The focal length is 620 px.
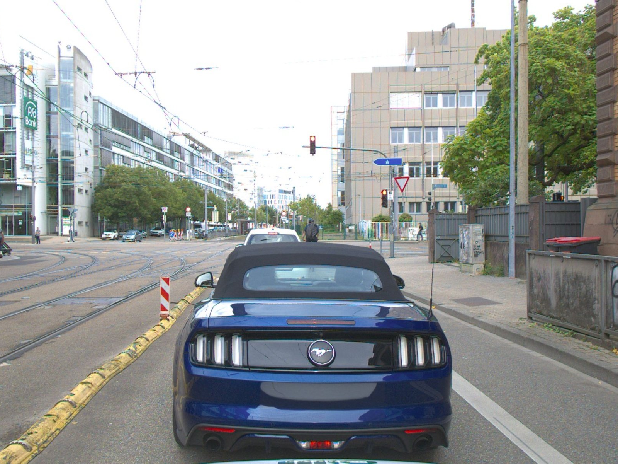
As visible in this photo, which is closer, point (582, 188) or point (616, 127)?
point (616, 127)

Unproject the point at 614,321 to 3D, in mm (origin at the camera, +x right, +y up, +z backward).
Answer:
(3647, -1022, -7532)

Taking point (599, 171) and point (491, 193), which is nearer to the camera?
point (599, 171)

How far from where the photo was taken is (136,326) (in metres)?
9.68

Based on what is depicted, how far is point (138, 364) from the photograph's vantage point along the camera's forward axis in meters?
7.00

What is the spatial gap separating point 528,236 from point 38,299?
11.7 metres

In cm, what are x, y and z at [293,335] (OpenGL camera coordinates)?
(-9, -57, -359)

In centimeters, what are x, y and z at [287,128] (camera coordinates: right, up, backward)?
(-96, 435, -2745)

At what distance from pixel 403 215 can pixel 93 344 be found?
6785 centimetres

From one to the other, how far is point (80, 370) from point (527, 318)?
22.2 ft

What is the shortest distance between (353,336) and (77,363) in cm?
464

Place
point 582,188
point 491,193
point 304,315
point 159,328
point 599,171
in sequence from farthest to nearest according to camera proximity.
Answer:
point 491,193, point 582,188, point 599,171, point 159,328, point 304,315

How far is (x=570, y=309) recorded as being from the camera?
857 cm

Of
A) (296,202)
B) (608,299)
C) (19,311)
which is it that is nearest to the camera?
(608,299)

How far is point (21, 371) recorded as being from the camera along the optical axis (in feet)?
21.6

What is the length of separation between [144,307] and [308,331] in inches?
353

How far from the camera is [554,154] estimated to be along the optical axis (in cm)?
3078

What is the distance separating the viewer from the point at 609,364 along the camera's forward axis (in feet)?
22.2

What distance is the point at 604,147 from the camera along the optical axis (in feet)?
41.0

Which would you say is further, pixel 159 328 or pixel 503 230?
pixel 503 230

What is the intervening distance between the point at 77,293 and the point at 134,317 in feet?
15.4

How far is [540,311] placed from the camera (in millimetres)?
9422

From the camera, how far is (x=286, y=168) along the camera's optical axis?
42.0 m
